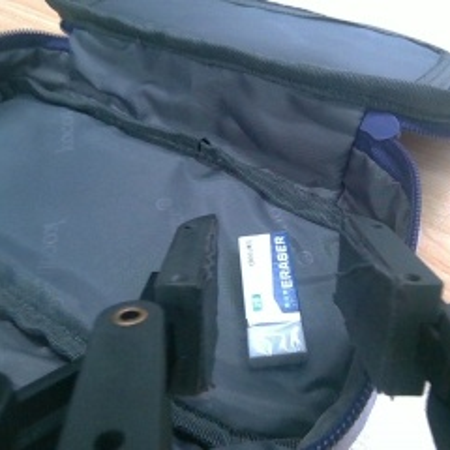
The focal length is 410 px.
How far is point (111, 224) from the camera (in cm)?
16.1
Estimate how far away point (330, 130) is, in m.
0.152
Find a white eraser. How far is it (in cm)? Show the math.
Position in the image: (272, 297)
Edges: (244, 299), (297, 294)
Size in pixels = √((297 - 244)² + (299 - 294)²) = 53 px
Real size ≈ 1.7 cm
Distance from the camera = focal length · real size / size in pixels = 410 · 1.7 / 53 = 13.2 cm
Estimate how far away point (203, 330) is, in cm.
7.1
